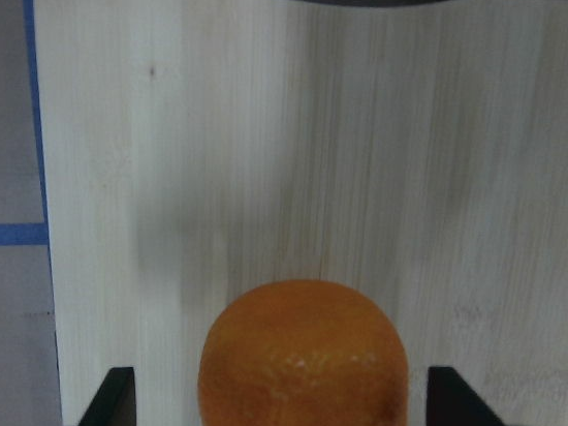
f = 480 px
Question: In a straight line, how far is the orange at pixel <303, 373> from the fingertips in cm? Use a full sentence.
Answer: Distance from the claw tips to the orange at pixel <303, 373> is estimated at 2.2 cm.

